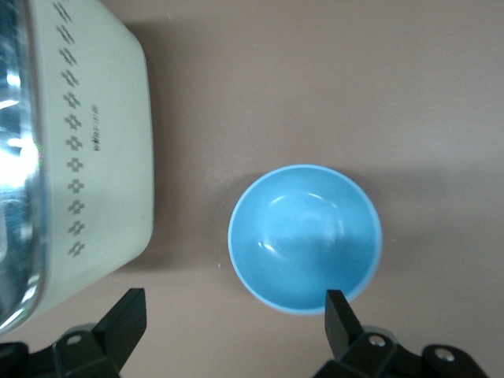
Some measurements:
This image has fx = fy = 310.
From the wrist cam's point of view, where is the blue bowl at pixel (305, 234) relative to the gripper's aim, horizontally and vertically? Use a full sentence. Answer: Centering the claw on the blue bowl at pixel (305, 234) means moving it 6 cm to the right and 1 cm up.
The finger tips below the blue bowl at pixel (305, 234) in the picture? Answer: Yes.
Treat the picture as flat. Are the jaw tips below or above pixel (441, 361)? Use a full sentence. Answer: In the picture, the jaw tips are above pixel (441, 361).
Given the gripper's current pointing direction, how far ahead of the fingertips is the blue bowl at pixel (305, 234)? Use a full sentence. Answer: The axial distance from the jaws to the blue bowl at pixel (305, 234) is 14 cm.
